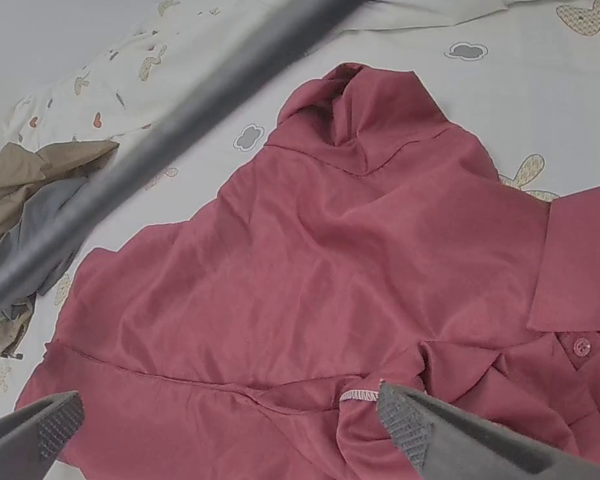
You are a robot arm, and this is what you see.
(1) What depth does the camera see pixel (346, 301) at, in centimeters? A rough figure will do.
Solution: 27
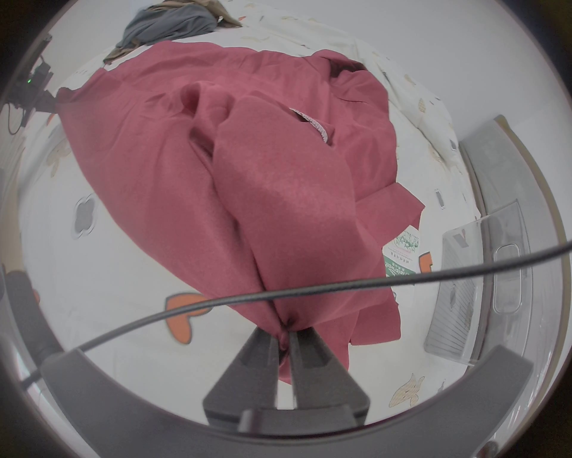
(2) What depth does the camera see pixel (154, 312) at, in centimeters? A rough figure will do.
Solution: 9
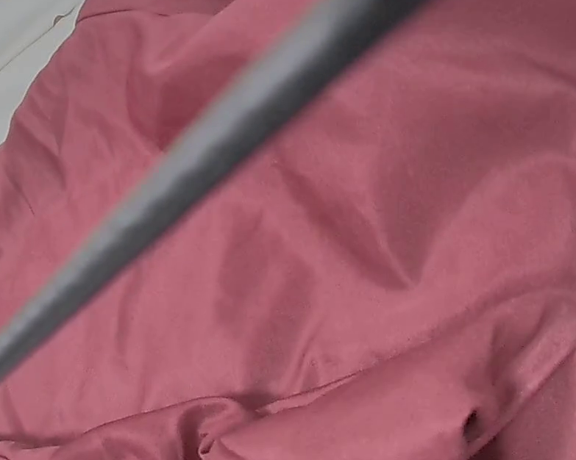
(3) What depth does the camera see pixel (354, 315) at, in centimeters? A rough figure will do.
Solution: 10
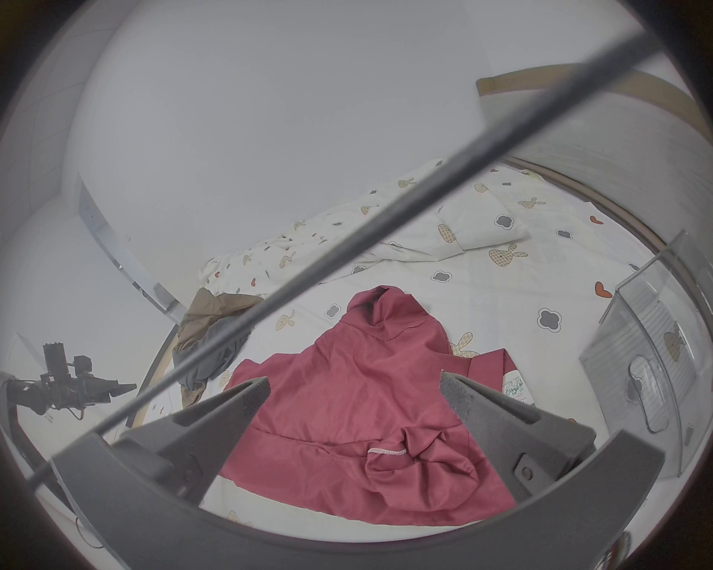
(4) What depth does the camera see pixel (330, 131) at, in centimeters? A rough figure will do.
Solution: 74
